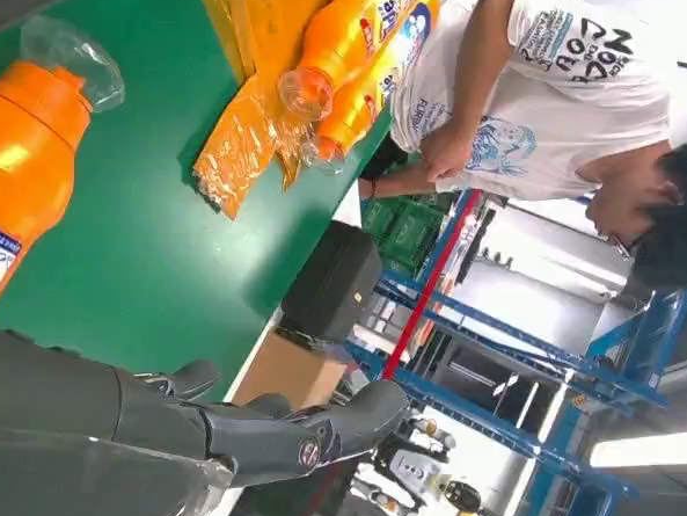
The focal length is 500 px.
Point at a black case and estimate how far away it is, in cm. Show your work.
Pixel: (330, 290)
Opposite edges: (307, 334), (362, 231)
Size in pixels = √((362 - 307)² + (334 - 231)²) = 117 px
Physical size ≈ 21.4 cm
Distance from the camera = focal length × physical size / size in pixels = 500 × 21.4 / 117 = 91.5 cm
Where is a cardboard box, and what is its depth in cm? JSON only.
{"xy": [293, 371], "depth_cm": 90.1}
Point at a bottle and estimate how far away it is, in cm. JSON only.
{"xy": [351, 27], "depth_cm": 52.4}
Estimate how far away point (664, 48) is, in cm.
71.9
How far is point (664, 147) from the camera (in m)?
0.783
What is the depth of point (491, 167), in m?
0.967
